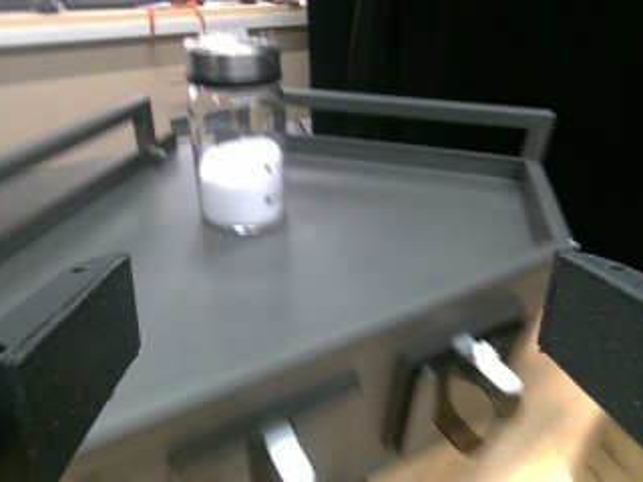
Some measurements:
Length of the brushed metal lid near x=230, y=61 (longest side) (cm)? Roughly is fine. About 6 cm, I think.
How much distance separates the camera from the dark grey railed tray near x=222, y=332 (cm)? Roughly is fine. 23 cm or so.
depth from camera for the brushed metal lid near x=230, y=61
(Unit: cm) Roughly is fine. Close to 26 cm.
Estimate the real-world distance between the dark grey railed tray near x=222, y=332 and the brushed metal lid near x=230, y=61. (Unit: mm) Straight line: 157 mm.
